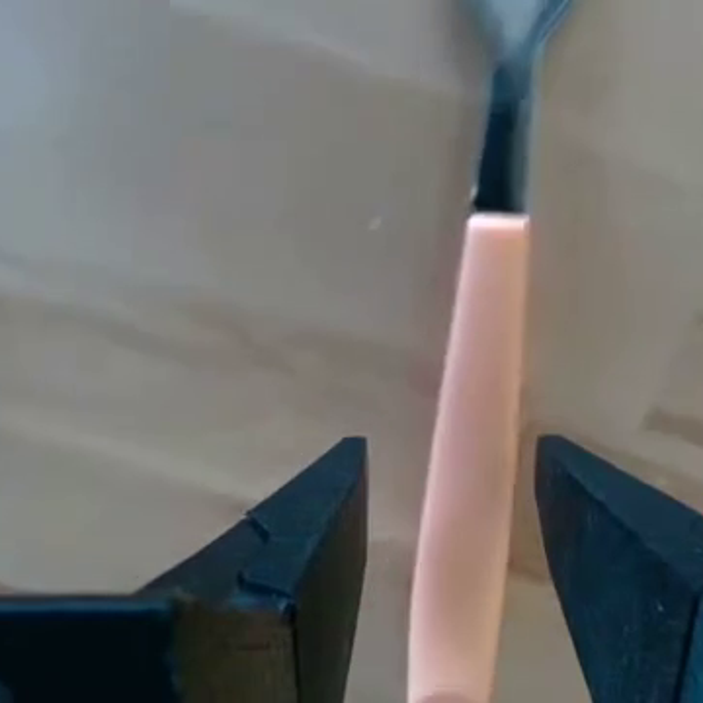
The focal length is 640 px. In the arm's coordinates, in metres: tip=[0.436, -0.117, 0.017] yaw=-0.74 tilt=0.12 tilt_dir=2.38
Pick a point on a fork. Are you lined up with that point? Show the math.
Fork: pixel (471, 450)
Going straight down, the gripper lands at: (464, 421)
Offset right in the picture ≈ 0.002 m
Offset up in the picture ≈ -0.006 m
Picture right, in the arm's axes = (cos(yaw), sin(yaw)) = (cos(-0.74), sin(-0.74)) = (0.738, -0.674)
Picture up, in the arm's axes = (-sin(yaw), cos(yaw)) = (0.674, 0.738)
Move = offset right × picture right + offset up × picture up = 0.002 × (0.738, -0.674) + (-0.006) × (0.674, 0.738) = (-0.003, -0.006) m
Goal = tip + move = (0.436, -0.117) + (-0.003, -0.006) = (0.433, -0.123) m
Length of the move = √((-0.003)² + (-0.006)²) = 0.007 m
Lined up (within 0.02 m)? 0.007 < 0.02, so yes
